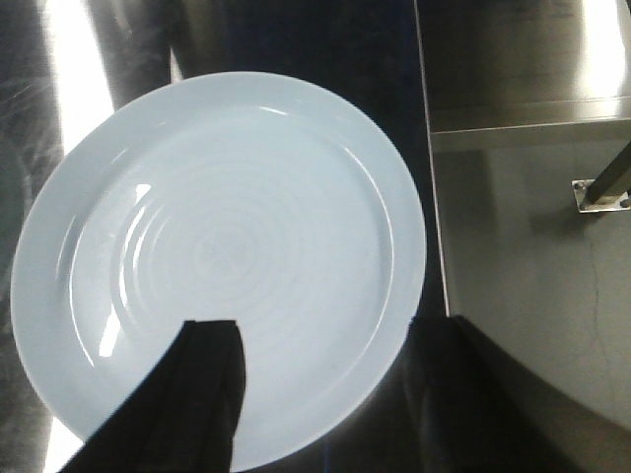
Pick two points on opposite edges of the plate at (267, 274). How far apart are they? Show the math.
Physical size: about 18.5 cm
Edge pixels: (26, 223), (416, 307)
Size in the image = sqrt((416 - 26)^2 + (307 - 223)^2) = 399 px
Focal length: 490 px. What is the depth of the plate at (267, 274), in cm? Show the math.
Distance from the camera = focal length * physical size / size in the image = 490 * 18.5 / 399 = 22.7 cm
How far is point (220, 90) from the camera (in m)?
0.254
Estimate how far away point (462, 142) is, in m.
0.734
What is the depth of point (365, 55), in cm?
27.5
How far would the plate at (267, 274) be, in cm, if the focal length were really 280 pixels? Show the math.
Distance from the camera = focal length * physical size / size in the image = 280 * 18.5 / 399 = 13.0 cm
